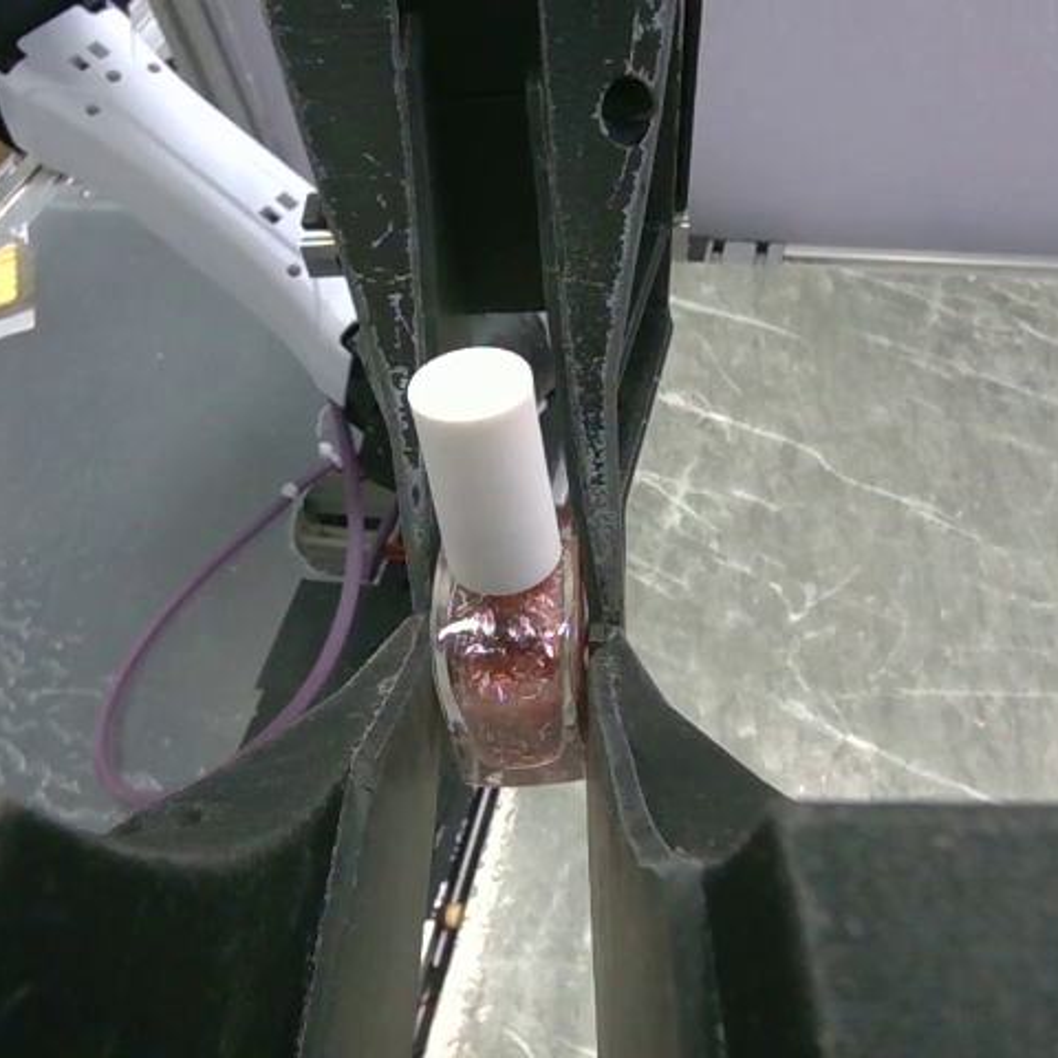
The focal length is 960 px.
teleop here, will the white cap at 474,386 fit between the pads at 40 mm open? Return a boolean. True
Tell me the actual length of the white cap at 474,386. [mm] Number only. 33
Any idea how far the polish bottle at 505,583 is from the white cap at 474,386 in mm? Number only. 27
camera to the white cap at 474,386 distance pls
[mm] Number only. 117
